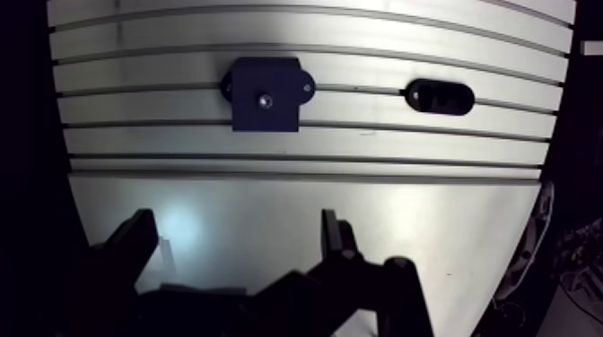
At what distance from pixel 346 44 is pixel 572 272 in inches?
88.84

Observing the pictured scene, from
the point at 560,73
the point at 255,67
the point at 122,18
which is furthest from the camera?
the point at 560,73

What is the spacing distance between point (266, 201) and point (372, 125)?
183 millimetres

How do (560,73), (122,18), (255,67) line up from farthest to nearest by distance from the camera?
(560,73) → (122,18) → (255,67)

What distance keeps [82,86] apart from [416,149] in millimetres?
490

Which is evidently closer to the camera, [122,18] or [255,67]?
[255,67]

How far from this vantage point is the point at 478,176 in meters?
0.497

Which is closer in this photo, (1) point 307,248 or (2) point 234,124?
(2) point 234,124

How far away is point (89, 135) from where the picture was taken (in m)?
0.443

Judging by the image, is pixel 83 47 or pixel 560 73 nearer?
pixel 83 47

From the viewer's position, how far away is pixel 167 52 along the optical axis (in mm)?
400

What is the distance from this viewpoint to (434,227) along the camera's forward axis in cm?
52.5

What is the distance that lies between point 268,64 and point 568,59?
48.0 cm

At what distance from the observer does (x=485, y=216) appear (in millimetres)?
520

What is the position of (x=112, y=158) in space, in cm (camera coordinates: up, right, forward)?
(3.0, -27.9, 46.4)

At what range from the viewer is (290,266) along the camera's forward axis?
551mm

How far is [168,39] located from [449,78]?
0.374m

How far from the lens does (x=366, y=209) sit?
1.655 ft

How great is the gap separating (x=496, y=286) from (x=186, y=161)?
63.8 centimetres

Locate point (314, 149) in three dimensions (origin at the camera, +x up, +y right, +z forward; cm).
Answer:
(3.9, 2.2, 46.8)

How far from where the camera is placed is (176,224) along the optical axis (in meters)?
0.504

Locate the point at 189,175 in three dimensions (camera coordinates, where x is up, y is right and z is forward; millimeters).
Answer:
(4, -154, 473)

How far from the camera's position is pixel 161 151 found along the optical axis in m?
0.461
